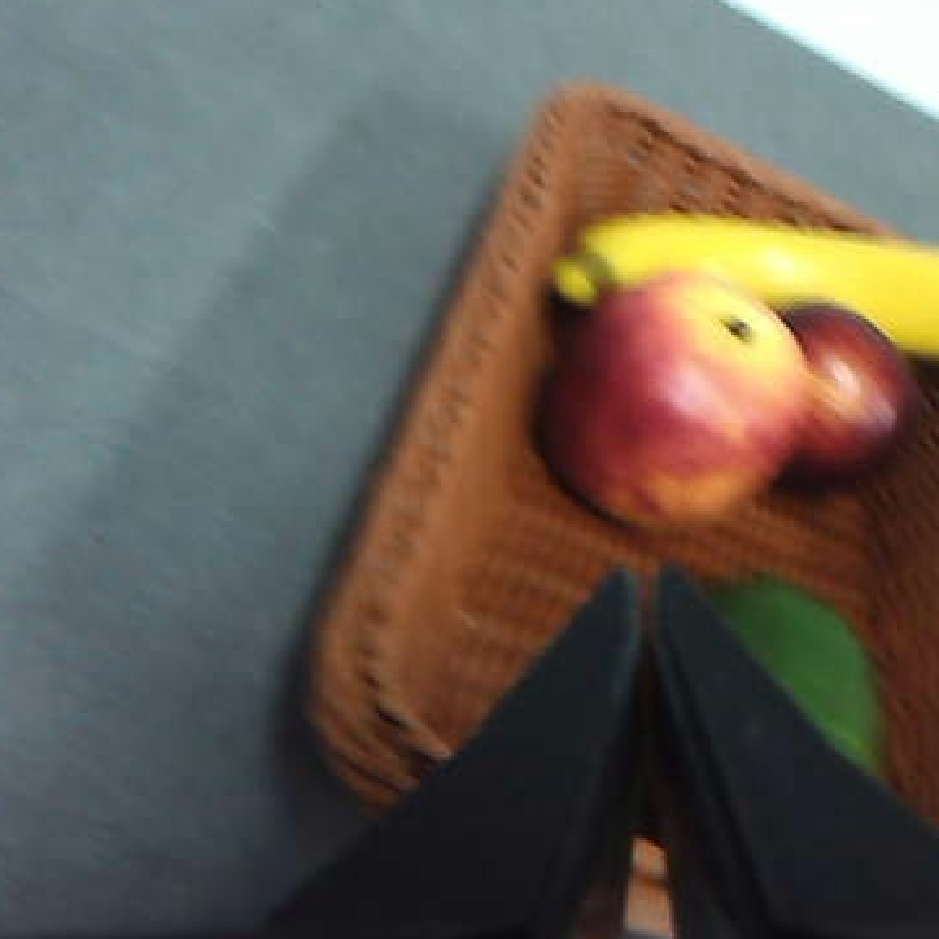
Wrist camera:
1. width of the red-yellow apple at (675, 390) less than 3 cm? Yes or no?
no
2. Which direction, right or left, would a robot push the dark red apple at (867, 395) to get it to the woven basket at (475, 558)?
left
3. Which horizontal direction in the frame leads the dark red apple at (867, 395) to the red-yellow apple at (675, 390)?
left
4. In the photo, compared with the red-yellow apple at (675, 390), is the woven basket at (475, 558) down or up?
down
5. Given the woven basket at (475, 558), is the dark red apple at (867, 395) down or up from it in the picture?
up
